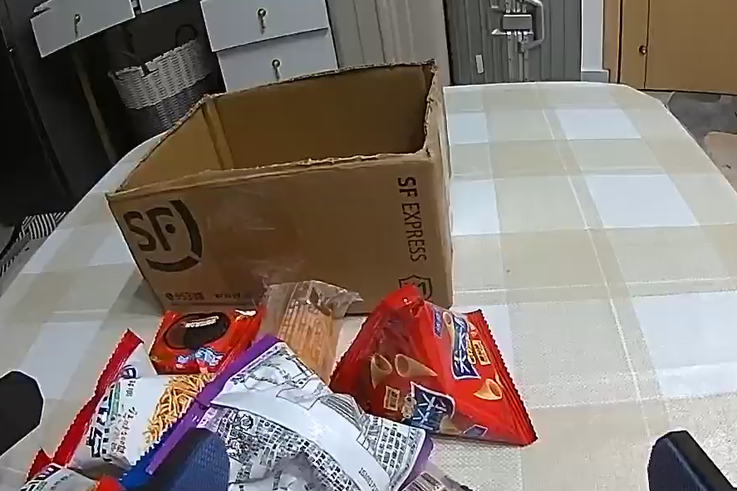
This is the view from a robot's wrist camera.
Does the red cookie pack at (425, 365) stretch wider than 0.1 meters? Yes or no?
No.
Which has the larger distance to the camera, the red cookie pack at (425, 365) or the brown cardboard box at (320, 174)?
brown cardboard box
